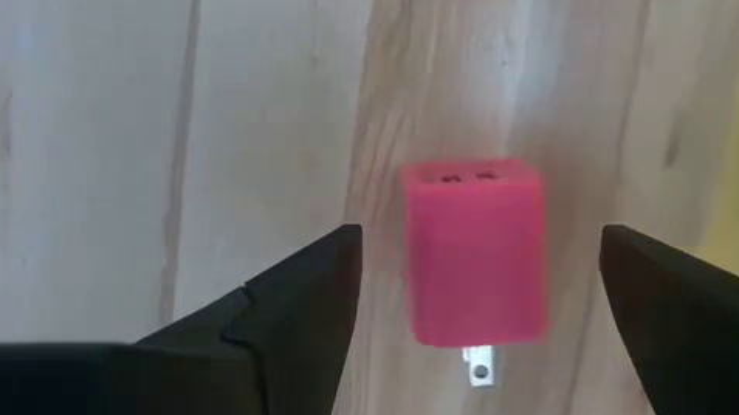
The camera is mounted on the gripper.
What up/down adjustment of the end effector, in its own frame, centers it on the metal prong seen at (481, 370) (millimeters)?
58 mm down.

What up/down adjustment of the end effector, in its own frame, centers it on the pink plug-in charger block seen at (476, 256) (millimeters)?
5 mm down.

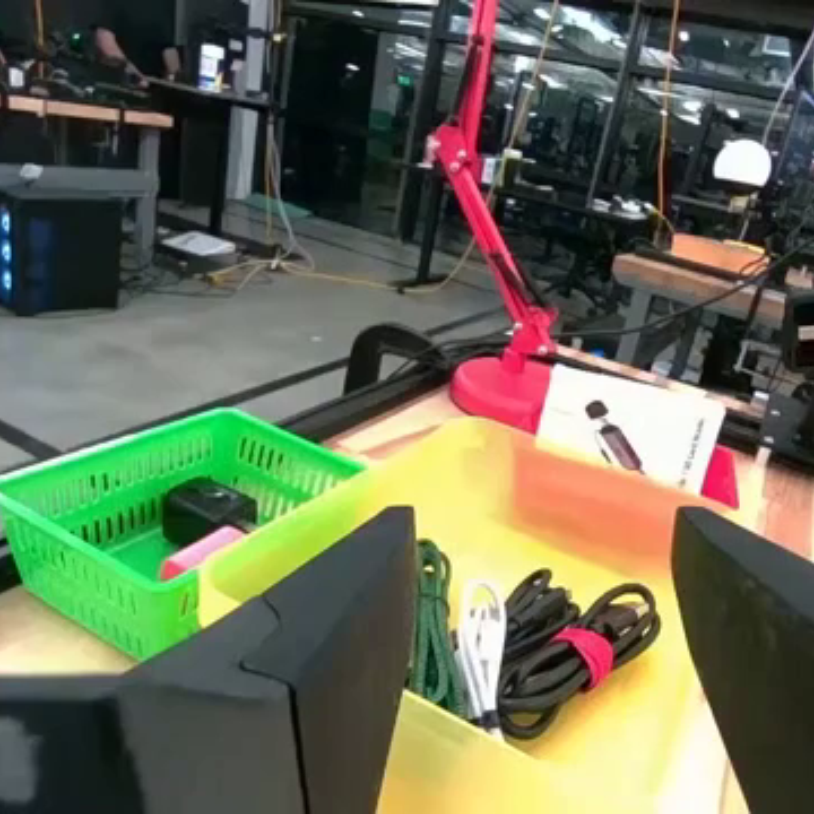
What up/down adjustment of the end effector, in its own frame, centers it on the red strap seen at (595, 652) (millimeters)?
168 mm down.

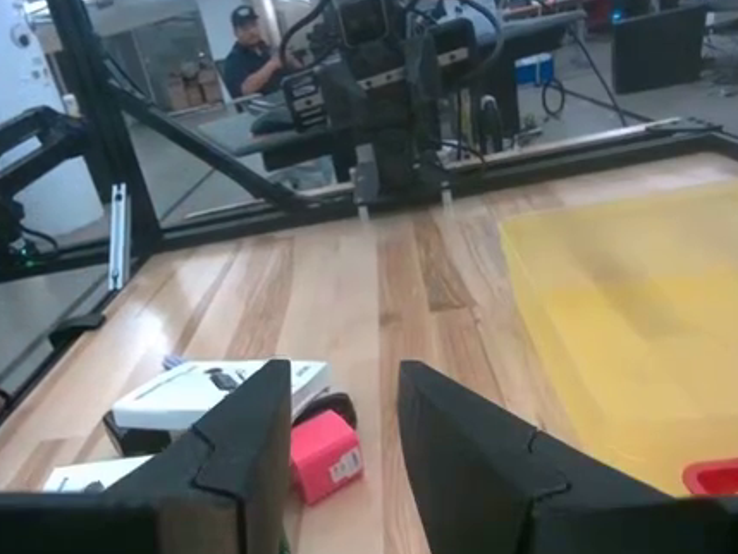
What up/down adjustment of the end effector, in its own frame, centers it on the white box seen at (181, 393) (millimeters)?
134 mm down.

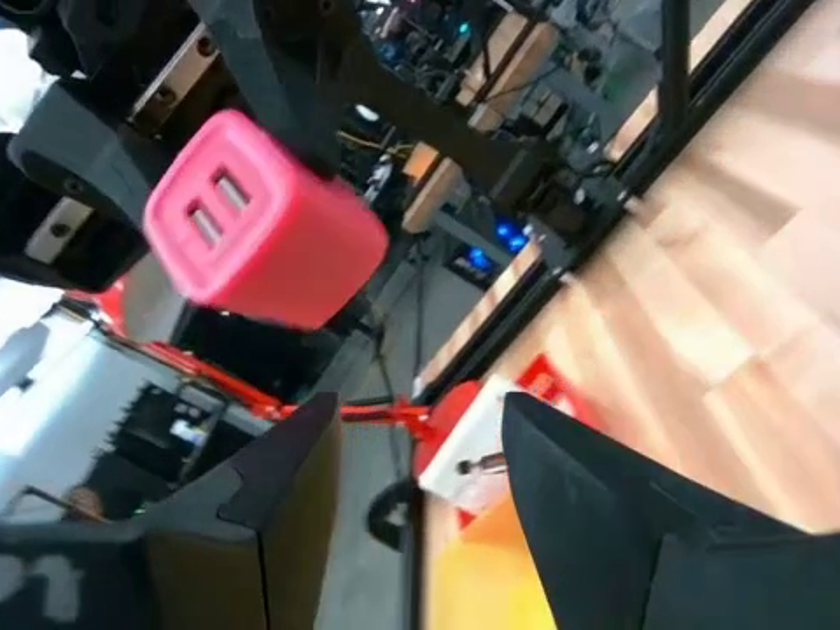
What up/down adjustment of the end effector, in its own frame, centers it on the white carded package seen at (471, 489) (millimeters)?
247 mm down.

